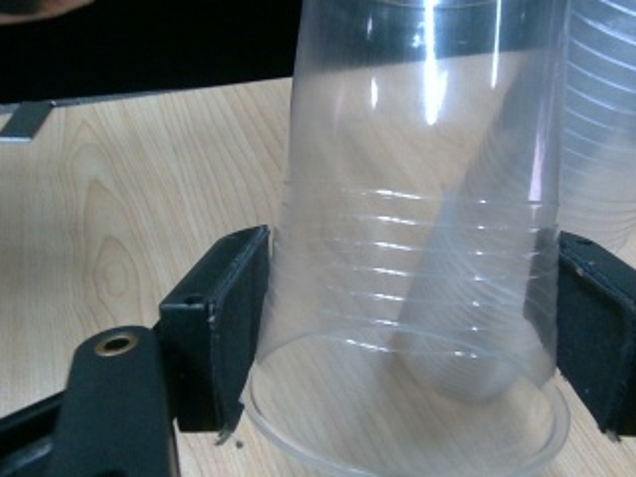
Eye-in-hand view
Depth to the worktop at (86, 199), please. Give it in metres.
0.290 metres
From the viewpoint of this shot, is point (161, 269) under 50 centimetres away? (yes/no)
yes
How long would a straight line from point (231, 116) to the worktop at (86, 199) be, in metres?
0.131 metres
